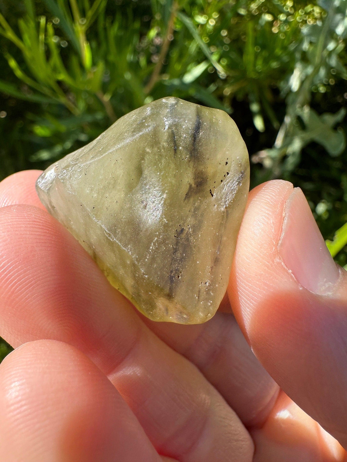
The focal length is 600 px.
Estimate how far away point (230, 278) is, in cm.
8.6
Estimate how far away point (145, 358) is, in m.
0.093
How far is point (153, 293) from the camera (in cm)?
8.4
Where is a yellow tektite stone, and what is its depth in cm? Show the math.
Position in the image: (158, 204)
Endpoints: (139, 108), (180, 323)
Size in the image = √((180 - 139)² + (323 - 108)²) = 219 px
Actual size ≈ 3.1 cm
Depth = focal length · actual size / size in the image = 600 · 3.1 / 219 = 8.5 cm
